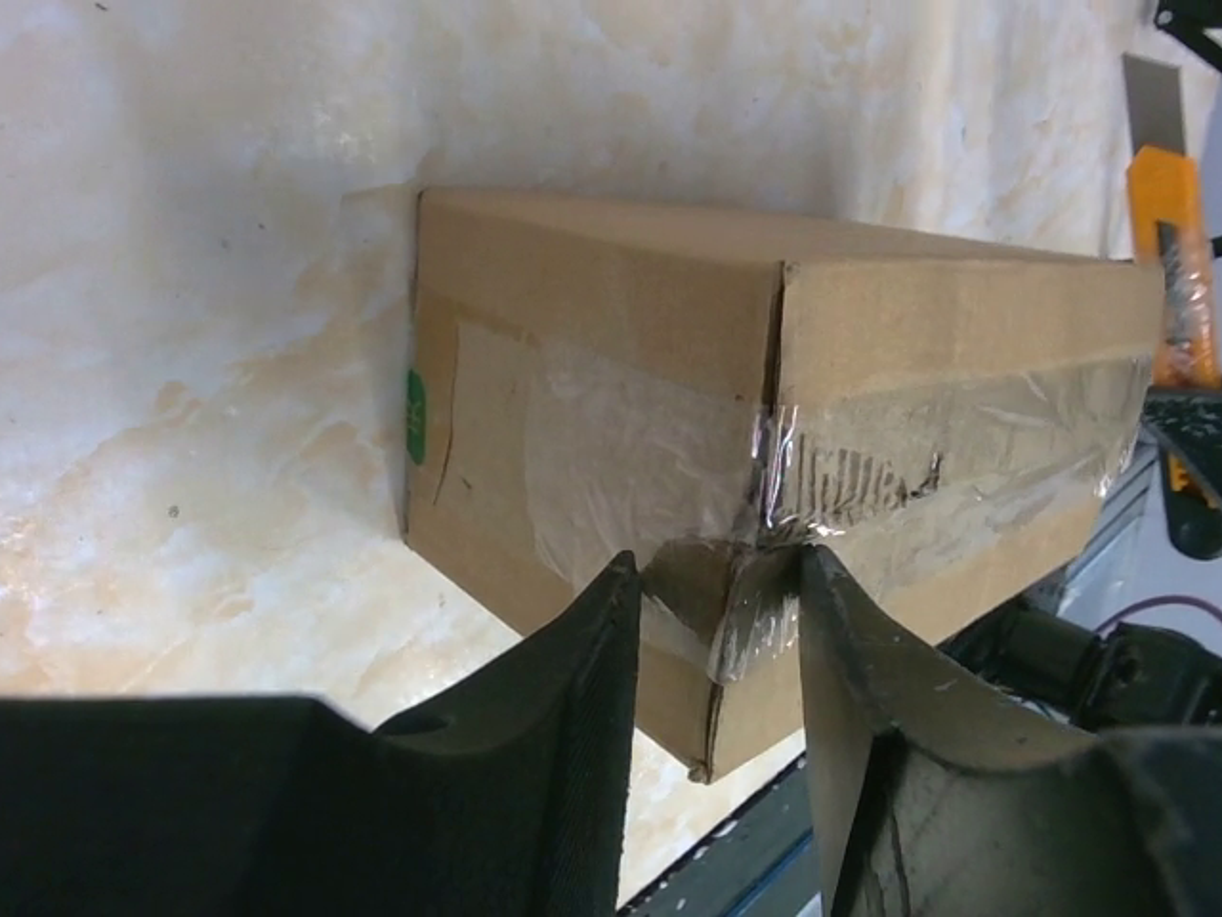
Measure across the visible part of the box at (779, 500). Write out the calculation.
Real size ≈ 19.8 cm
Edges: (407, 468), (1087, 528)
Size in the image = √((1087 - 407)² + (528 - 468)²) = 683 px
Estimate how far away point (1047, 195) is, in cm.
45.4
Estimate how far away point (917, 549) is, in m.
0.176
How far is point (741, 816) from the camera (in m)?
0.412
